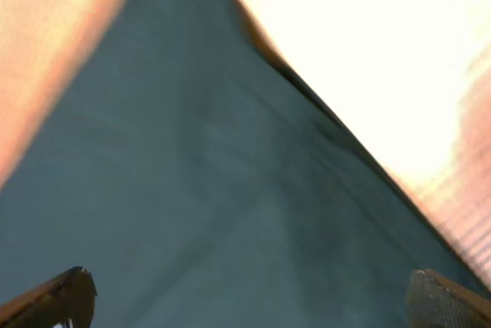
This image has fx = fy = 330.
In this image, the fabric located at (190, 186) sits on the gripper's left.
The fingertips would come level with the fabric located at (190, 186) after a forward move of 14 centimetres.
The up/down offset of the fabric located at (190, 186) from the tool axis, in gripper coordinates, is 4 centimetres down.
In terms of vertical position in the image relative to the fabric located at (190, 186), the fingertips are further down.
